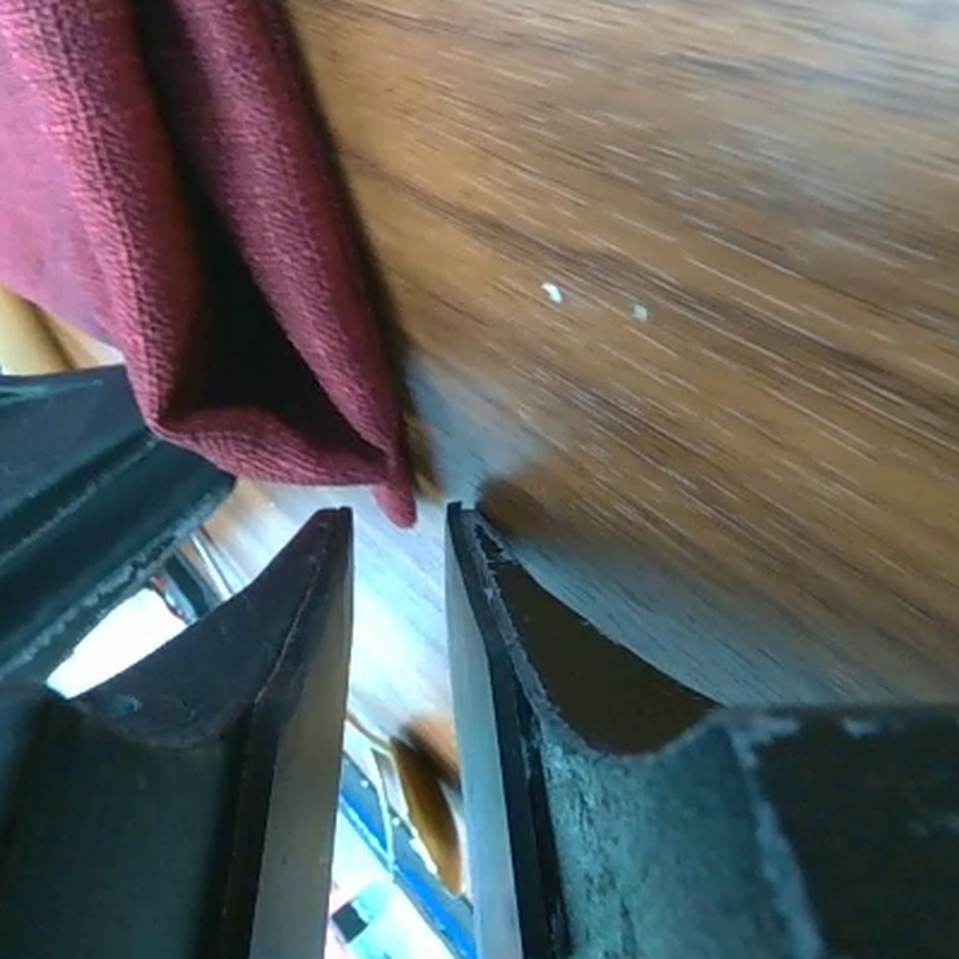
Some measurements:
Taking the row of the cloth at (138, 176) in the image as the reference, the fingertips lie below it.
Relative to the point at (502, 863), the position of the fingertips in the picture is higher.
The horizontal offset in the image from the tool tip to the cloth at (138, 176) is 3.1 cm to the left.
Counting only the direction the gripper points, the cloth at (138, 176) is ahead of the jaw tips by 1.2 cm.
